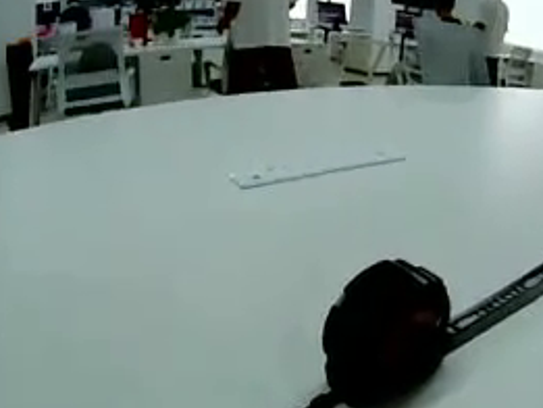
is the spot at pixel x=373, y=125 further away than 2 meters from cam no
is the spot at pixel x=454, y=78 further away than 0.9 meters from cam yes
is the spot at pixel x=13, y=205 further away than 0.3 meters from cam yes
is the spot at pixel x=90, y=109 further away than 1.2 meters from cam yes
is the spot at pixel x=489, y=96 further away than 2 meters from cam no
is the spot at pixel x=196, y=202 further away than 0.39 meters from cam yes
